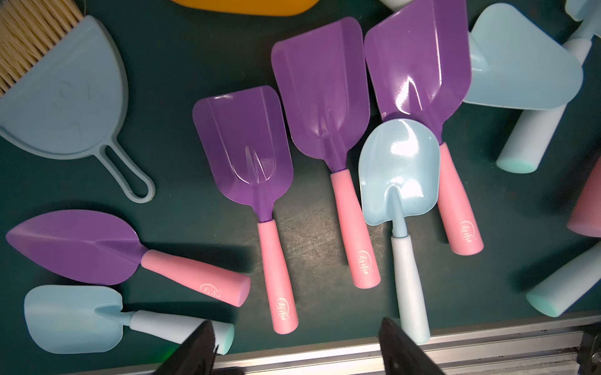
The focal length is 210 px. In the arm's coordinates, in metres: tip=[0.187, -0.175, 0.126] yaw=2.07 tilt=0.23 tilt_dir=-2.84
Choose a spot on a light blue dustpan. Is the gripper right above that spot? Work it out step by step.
Light blue dustpan: pixel (62, 104)
Where the gripper would land: (292, 223)
Error right in the picture ≈ -0.183 m
Error up in the picture ≈ 0.102 m
Picture right, in the arm's axes = (cos(yaw), sin(yaw)) = (cos(2.07), sin(2.07)) = (-0.479, 0.878)
Picture up, in the arm's axes = (-sin(yaw), cos(yaw)) = (-0.878, -0.479)
Move = error right × picture right + error up × picture up = -0.183 × (-0.479, 0.878) + 0.102 × (-0.878, -0.479) = (-0.002, -0.210) m
Target = tip + move = (0.187, -0.175) + (-0.002, -0.210) = (0.185, -0.385) m
Distance to move = √((-0.002)² + (-0.210)²) = 0.210 m
Lined up (within 0.02 m)? 0.210 ≥ 0.02, so no
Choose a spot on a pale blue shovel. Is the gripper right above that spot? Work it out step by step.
Pale blue shovel: pixel (399, 169)
Where the gripper would land: (292, 223)
Error right in the picture ≈ 0.095 m
Error up in the picture ≈ 0.051 m
Picture right, in the arm's axes = (cos(yaw), sin(yaw)) = (cos(2.07), sin(2.07)) = (-0.479, 0.878)
Picture up, in the arm's axes = (-sin(yaw), cos(yaw)) = (-0.878, -0.479)
Move = error right × picture right + error up × picture up = 0.095 × (-0.479, 0.878) + 0.051 × (-0.878, -0.479) = (-0.090, 0.059) m
Target = tip + move = (0.187, -0.175) + (-0.090, 0.059) = (0.097, -0.116) m
Distance to move = √((-0.090)² + 0.059²) = 0.108 m
Lined up (within 0.02 m)? 0.108 ≥ 0.02, so no
